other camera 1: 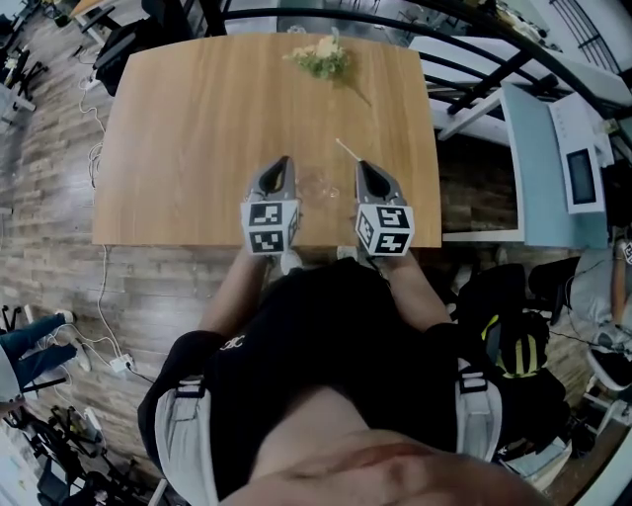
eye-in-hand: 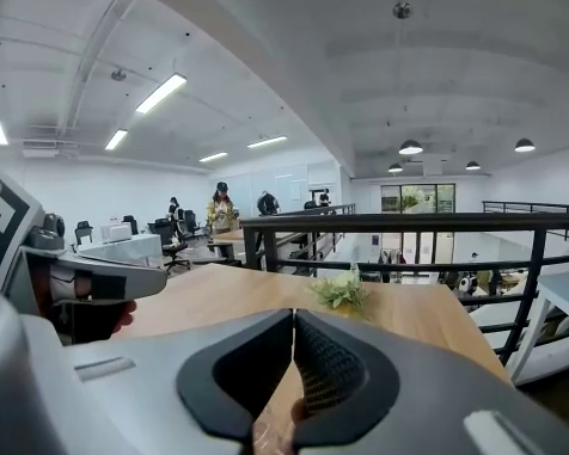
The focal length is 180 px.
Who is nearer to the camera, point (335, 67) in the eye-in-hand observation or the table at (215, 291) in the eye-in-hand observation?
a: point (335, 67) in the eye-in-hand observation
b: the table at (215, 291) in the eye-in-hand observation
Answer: b
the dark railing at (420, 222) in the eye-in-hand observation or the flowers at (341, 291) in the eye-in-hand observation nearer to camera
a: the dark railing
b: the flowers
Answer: b
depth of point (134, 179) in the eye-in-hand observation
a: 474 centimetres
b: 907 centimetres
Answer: a
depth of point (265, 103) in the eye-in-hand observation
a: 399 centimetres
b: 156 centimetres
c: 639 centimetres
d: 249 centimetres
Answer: a
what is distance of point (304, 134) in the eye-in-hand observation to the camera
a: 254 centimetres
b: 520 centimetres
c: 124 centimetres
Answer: b
